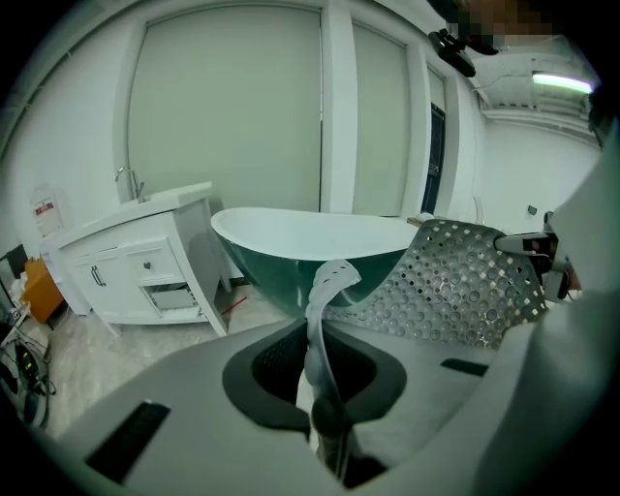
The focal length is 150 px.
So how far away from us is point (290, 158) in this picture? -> 101.4 cm
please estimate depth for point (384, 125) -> 105.0 cm
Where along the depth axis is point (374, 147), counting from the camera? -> 113.0 cm
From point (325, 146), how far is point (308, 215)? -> 57.2 cm
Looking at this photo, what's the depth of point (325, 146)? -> 99.9 cm
